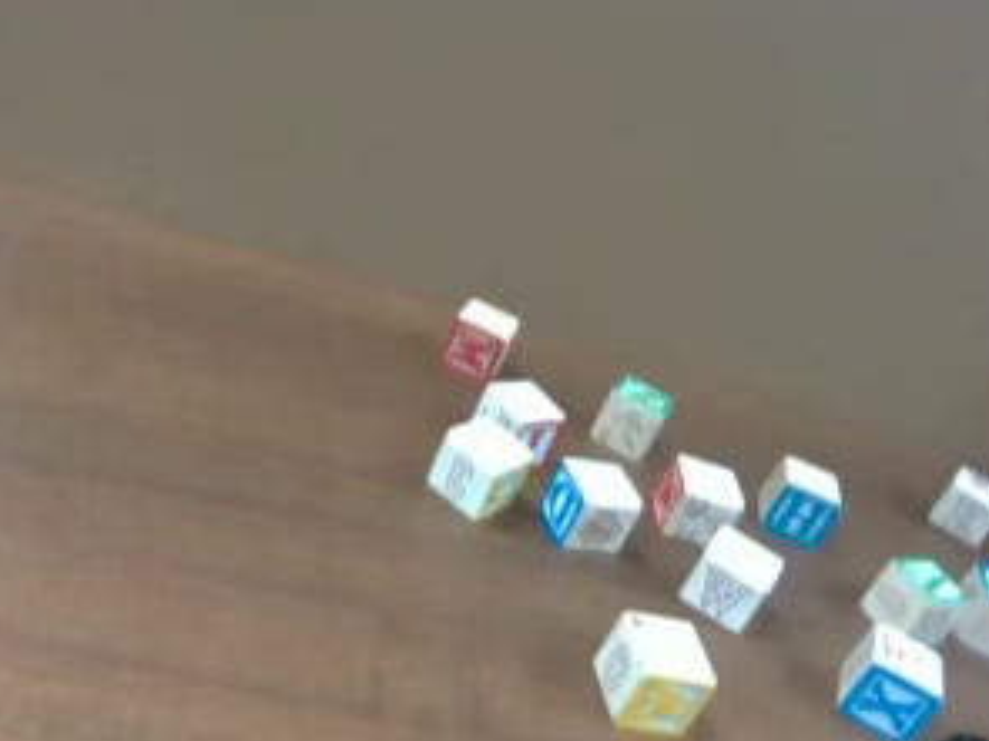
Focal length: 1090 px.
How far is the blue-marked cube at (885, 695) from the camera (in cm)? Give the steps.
Physical size: about 4.1 cm
Endpoints: (866, 729), (918, 642)
Size in the image = sqrt((918 - 866)^2 + (729 - 642)^2) = 101 px
Distance from the camera = focal length * physical size / size in the image = 1090 * 4.1 / 101 = 44.2 cm
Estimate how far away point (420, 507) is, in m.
0.468
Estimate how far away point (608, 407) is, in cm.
56.5
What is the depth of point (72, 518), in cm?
39.3
